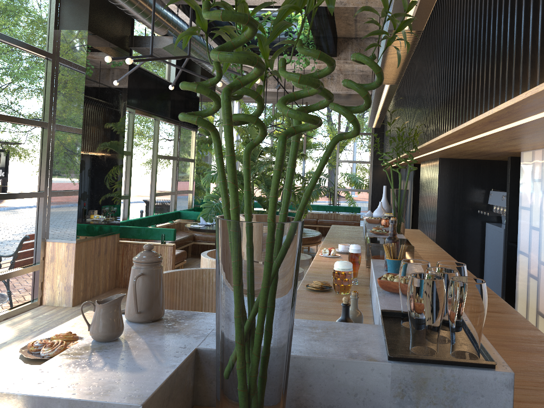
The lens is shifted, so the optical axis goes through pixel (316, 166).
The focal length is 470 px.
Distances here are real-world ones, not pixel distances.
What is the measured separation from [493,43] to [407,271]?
63.7 inches

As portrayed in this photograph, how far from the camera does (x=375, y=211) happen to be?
502 cm

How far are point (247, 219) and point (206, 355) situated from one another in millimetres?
406

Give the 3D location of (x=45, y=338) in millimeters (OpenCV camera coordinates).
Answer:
(-942, 600, 1641)

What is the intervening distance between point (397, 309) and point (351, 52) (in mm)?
8138

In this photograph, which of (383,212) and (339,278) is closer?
(339,278)

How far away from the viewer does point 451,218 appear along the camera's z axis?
7.04 meters

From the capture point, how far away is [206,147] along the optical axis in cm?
1015

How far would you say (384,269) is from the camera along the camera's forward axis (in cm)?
242

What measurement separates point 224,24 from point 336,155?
624cm

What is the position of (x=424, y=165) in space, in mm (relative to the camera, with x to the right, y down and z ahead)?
(1954, -14, 8553)

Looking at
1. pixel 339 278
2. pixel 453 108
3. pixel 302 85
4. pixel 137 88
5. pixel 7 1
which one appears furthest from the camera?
pixel 137 88

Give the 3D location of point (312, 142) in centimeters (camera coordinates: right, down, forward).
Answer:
(-14, -68, 1364)

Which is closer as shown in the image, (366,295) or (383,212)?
(366,295)

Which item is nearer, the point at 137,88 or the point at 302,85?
the point at 302,85

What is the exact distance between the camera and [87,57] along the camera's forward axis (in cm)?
562

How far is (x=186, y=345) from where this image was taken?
4.17ft

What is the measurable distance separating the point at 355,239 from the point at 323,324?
3.25 m

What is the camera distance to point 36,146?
215 inches

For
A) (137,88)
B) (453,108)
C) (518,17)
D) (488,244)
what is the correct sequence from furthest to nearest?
(137,88) → (488,244) → (453,108) → (518,17)

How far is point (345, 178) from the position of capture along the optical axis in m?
13.5

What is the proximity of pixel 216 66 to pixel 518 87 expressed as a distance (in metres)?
1.56

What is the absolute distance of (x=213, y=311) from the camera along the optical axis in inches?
104
